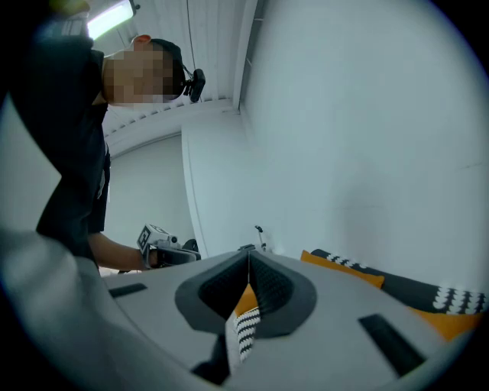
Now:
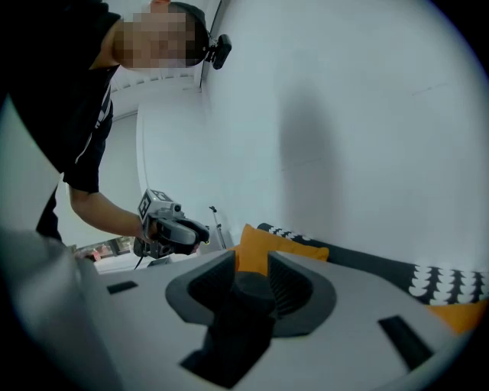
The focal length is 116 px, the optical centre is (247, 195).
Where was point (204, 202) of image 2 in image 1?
[249, 222]
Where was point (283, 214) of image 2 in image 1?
[340, 245]
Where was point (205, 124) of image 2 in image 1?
[248, 146]
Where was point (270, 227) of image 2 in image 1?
[328, 254]
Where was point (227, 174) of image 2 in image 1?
[277, 198]
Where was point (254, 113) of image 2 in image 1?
[315, 149]
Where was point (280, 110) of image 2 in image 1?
[346, 154]
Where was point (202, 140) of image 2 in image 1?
[246, 163]
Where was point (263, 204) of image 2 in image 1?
[321, 233]
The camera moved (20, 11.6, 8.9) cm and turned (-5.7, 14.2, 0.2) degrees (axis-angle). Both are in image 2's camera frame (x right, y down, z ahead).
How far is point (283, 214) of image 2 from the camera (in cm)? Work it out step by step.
In image 1: (340, 245)
Lens distortion: too large to triangulate
Depth by eye ≈ 54.7 cm
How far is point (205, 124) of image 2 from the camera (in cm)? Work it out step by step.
In image 1: (248, 146)
Lens distortion: too large to triangulate
Depth by eye ≈ 142.0 cm
